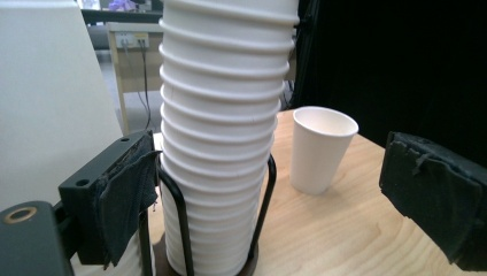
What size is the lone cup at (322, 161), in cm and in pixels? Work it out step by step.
Physical size ≈ 12.5 cm
Edge pixels: (321, 192), (326, 108)
Apparent size = √((326 - 321)² + (192 - 108)²) = 84 px
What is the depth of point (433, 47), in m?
0.97
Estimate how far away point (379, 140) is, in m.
1.24
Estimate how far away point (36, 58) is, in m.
0.10
